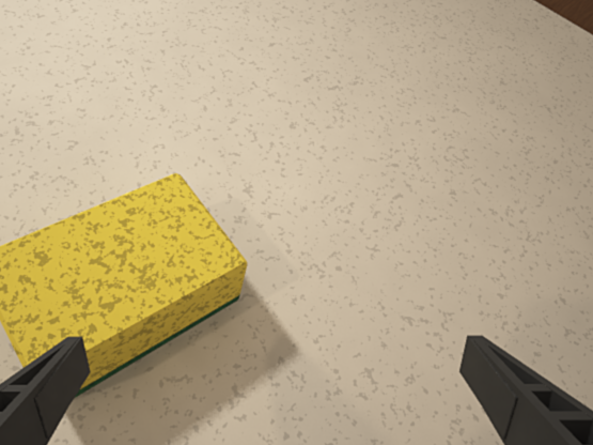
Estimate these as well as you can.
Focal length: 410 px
My fingers reach point (x=55, y=155) once I move 13.2 centimeters to the left, 3.1 centimeters up and 15.7 centimeters forward.
The TCP must translate sideways to align with the sponge, by 6.7 centimeters to the left.
Along the tool axis, the sponge sits beyond the tool tip by 6.1 centimeters.
